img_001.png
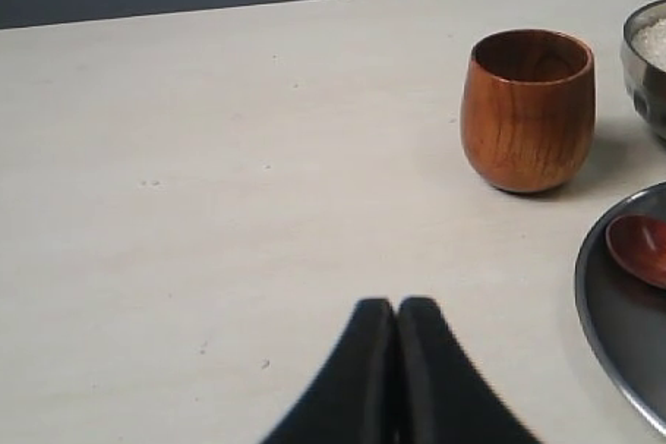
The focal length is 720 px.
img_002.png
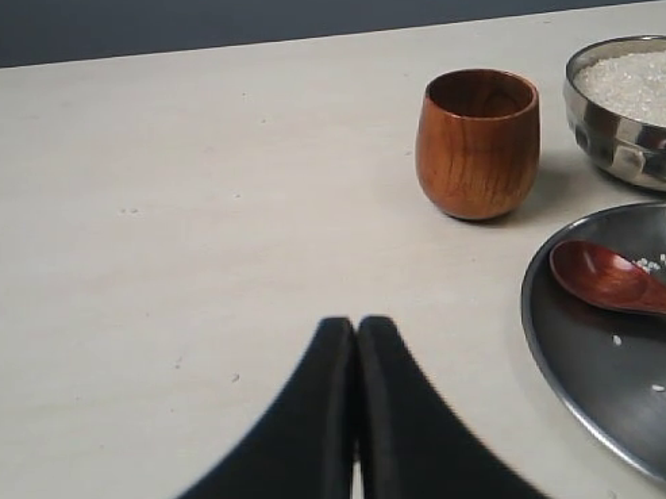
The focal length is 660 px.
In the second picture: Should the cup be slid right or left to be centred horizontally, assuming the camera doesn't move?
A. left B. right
A.
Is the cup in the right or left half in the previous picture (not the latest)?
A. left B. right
B.
